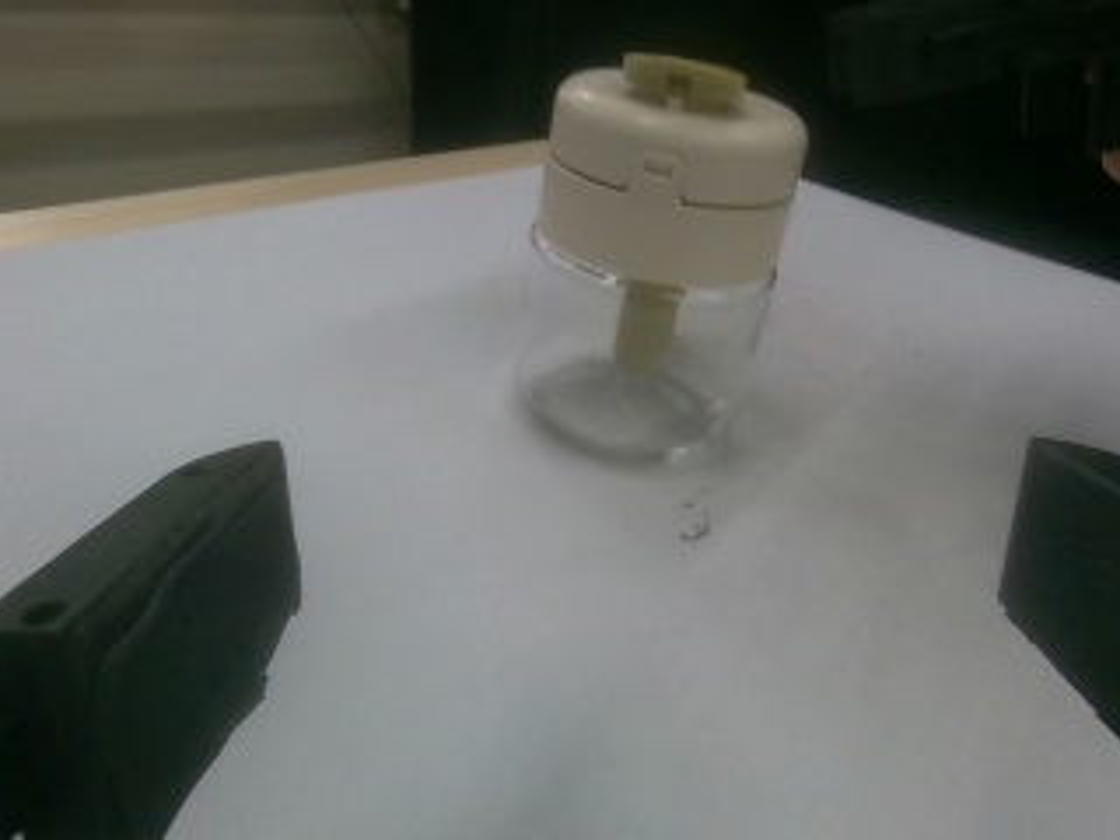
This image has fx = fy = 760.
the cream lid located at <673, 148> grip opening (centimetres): 7
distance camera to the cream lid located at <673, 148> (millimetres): 205
